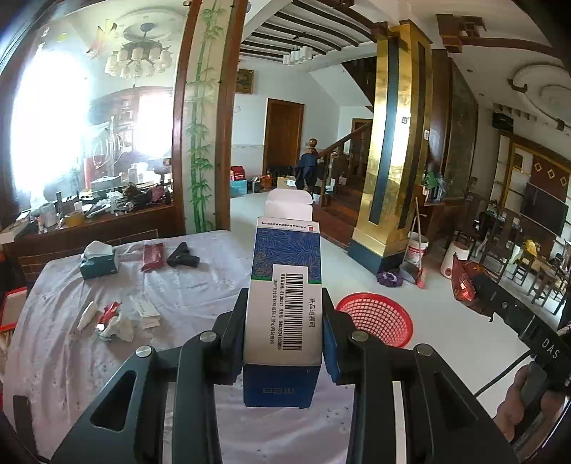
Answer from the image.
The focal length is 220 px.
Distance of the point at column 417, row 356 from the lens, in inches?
The point at column 417, row 356 is at a depth of 2.4 inches.
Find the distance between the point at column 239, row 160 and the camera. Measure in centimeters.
Along the camera's viewing axis, the point at column 239, row 160 is 449.5 centimeters out.
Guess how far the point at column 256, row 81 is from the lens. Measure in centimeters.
The depth of the point at column 256, row 81 is 385.6 centimeters.
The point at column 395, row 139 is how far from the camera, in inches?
The distance from the camera to the point at column 395, row 139 is 63.8 inches.
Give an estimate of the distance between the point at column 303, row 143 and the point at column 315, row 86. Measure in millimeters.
The vector from the point at column 303, row 143 to the point at column 315, row 86 has a length of 1594 millimeters.
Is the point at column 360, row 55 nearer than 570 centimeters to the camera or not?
yes
